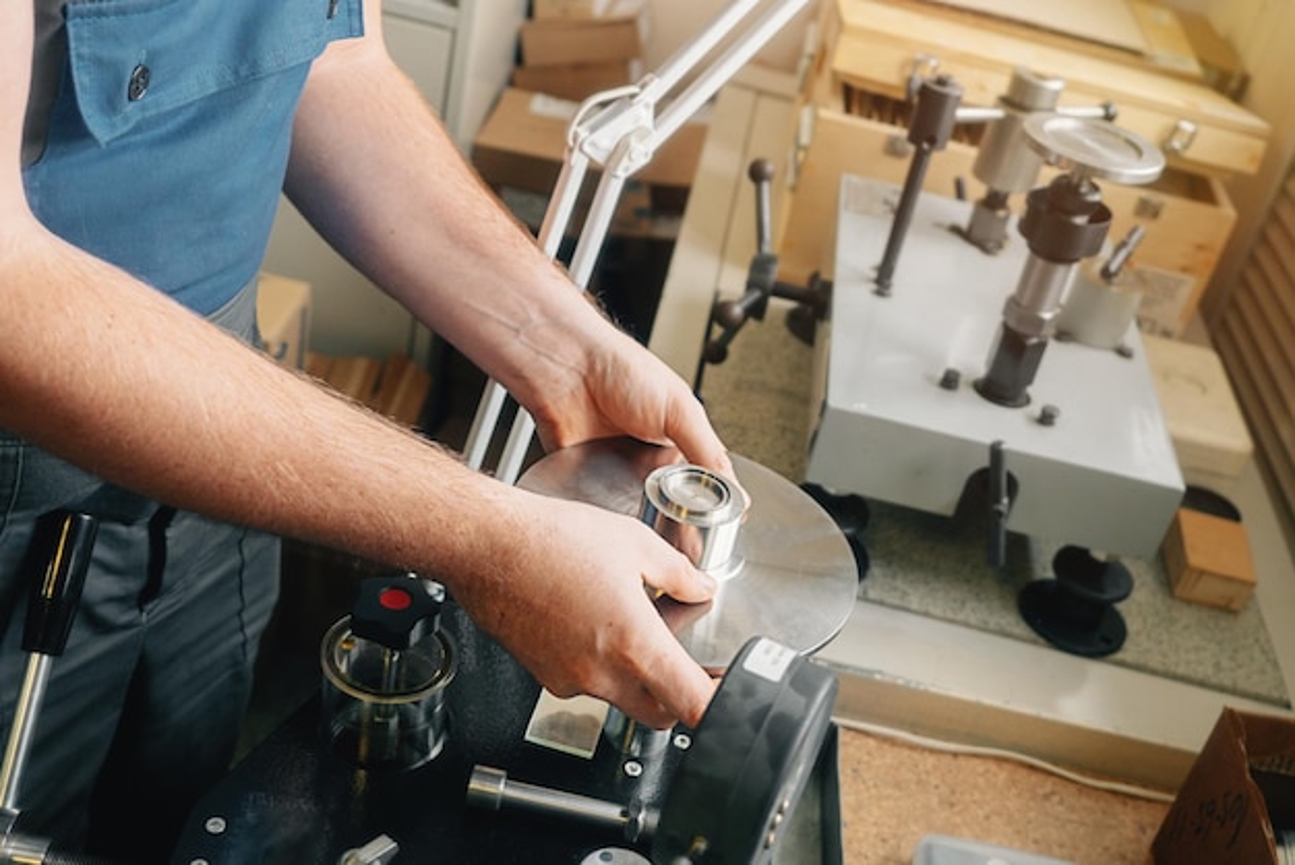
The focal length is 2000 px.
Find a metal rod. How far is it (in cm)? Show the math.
Pixel: (540, 799)
Endpoints: (468, 783), (629, 820)
Size in the image = sqrt((629 - 468)**2 + (820 - 783)**2) = 165 px
Actual size ~ 11.0 cm
Depth = focal length * actual size / size in the image = 2000 * 11.0 / 165 = 133.3 cm
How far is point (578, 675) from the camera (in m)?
1.30
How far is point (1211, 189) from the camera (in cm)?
229.1
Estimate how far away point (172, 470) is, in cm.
125.2
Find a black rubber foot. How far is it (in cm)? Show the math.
Pixel: (1078, 603)
Endpoints: (1022, 590), (1122, 617)
Size in the image = sqrt((1122 - 1022)**2 + (617 - 590)**2) = 104 px
Actual size ~ 9.4 cm
Depth = focal length * actual size / size in the image = 2000 * 9.4 / 104 = 180.8 cm
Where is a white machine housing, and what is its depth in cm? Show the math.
Pixel: (956, 425)
Endpoints: (836, 284), (1163, 532)
Size in the image = sqrt((1163 - 836)**2 + (532 - 284)**2) = 410 px
Actual size ~ 36.6 cm
Depth = focal length * actual size / size in the image = 2000 * 36.6 / 410 = 178.5 cm
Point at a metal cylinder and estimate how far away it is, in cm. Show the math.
Pixel: (385, 698)
Endpoints: (346, 617), (418, 764)
Size in the image = sqrt((418 - 346)**2 + (764 - 617)**2) = 164 px
Actual size ~ 11.1 cm
Depth = focal length * actual size / size in the image = 2000 * 11.1 / 164 = 135.4 cm
